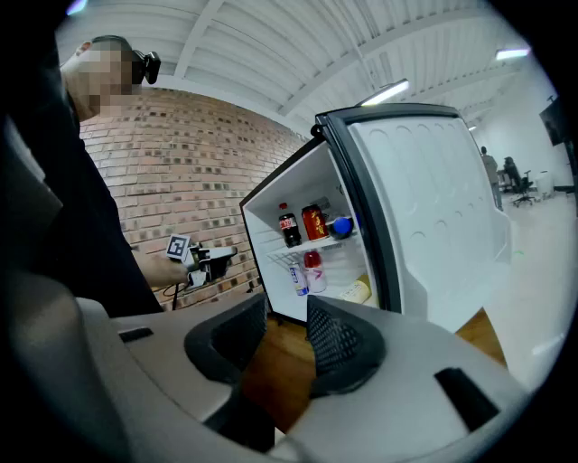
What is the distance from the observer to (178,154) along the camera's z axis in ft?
2.318

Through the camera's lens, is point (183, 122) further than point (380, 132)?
Yes

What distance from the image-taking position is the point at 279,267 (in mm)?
543

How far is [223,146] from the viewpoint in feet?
3.184

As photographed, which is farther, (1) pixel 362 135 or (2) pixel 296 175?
(2) pixel 296 175

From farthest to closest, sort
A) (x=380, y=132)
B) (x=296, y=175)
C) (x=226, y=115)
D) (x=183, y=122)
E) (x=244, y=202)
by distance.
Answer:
(x=226, y=115) → (x=183, y=122) → (x=244, y=202) → (x=296, y=175) → (x=380, y=132)

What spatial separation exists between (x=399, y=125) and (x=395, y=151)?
59 mm

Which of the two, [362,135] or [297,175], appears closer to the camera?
[362,135]

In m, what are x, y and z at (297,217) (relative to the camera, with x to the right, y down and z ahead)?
(0.033, -0.049, 0.593)

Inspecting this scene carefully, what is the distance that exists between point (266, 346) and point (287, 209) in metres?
0.529

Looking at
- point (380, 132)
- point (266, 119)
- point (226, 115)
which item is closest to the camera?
point (380, 132)

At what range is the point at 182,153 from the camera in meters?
0.729

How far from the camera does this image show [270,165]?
4.283 ft

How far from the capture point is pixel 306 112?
5.845 feet

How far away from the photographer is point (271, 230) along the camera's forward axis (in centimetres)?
56.1

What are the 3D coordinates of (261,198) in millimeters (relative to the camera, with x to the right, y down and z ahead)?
(-100, -106, 465)

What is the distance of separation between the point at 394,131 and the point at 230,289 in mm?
951

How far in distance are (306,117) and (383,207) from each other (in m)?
2.493

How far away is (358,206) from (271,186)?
0.914 feet

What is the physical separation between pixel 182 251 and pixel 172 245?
40 millimetres

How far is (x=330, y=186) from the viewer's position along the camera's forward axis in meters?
0.457

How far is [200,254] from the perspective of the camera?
0.328 meters

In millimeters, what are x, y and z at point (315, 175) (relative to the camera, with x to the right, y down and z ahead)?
(75, -155, 382)
